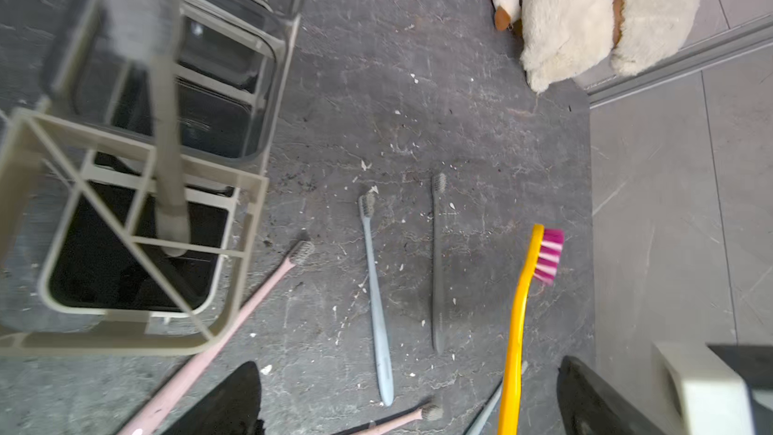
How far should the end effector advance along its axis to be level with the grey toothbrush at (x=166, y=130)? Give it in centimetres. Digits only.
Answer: 4.5
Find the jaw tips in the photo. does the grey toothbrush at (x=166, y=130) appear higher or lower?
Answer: higher
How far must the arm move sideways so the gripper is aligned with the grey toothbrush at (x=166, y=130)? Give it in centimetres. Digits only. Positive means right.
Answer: -8.4
